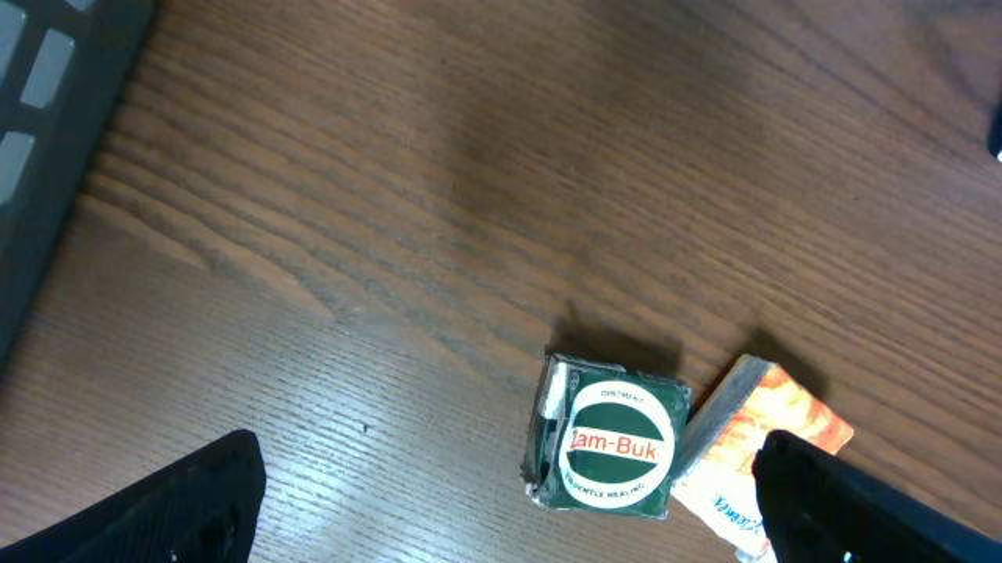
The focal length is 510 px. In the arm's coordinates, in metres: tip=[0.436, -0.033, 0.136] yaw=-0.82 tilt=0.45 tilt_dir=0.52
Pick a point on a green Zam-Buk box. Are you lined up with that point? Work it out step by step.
Green Zam-Buk box: pixel (611, 413)
Spot straight below the gripper: (469, 348)
Gap right in the image: about 0.059 m
Gap up in the image: about -0.023 m
Image right, in the arm's axes = (cos(yaw), sin(yaw)) = (cos(-0.82), sin(-0.82)) = (0.682, -0.731)
Image up, in the arm's axes = (-sin(yaw), cos(yaw)) = (0.731, 0.682)
Move = gap right * image right + gap up * image up = 0.059 * (0.682, -0.731) + (-0.023) * (0.731, 0.682) = (0.023, -0.059) m
New position = tip + move = (0.436, -0.033) + (0.023, -0.059) = (0.459, -0.092) m
Distance to move = sqrt(0.023^2 + (-0.059)^2) = 0.063 m
Lined up (within 0.02 m)? 0.063 >= 0.02, so no
